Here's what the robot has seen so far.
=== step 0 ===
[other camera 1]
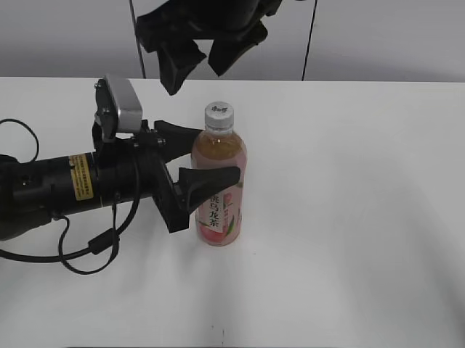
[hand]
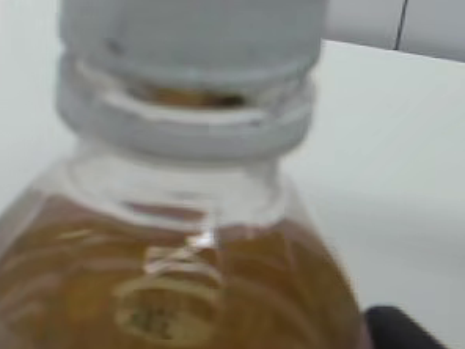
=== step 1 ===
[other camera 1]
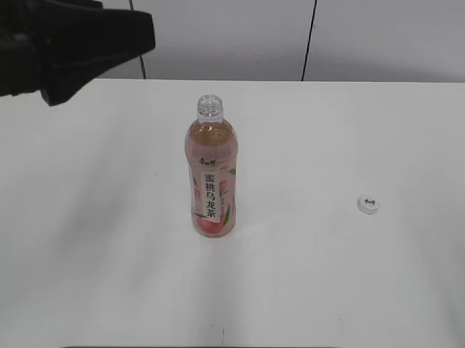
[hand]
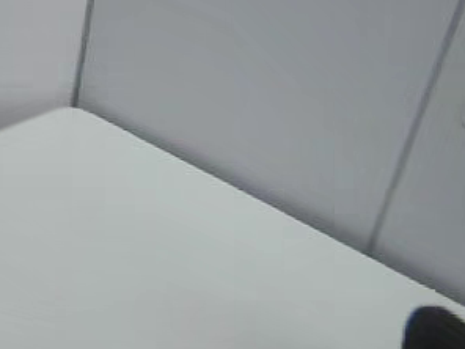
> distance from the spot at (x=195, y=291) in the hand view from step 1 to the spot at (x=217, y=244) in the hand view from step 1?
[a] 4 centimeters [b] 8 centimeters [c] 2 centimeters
b
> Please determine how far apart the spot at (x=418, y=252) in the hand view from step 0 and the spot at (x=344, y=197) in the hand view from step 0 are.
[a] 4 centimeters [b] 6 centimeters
b
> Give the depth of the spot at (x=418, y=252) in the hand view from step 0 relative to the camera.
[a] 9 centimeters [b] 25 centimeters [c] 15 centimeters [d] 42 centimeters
d
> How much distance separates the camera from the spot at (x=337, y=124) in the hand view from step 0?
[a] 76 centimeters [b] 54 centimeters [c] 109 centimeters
b
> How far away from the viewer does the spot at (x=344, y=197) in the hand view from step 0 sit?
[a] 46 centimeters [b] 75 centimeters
a
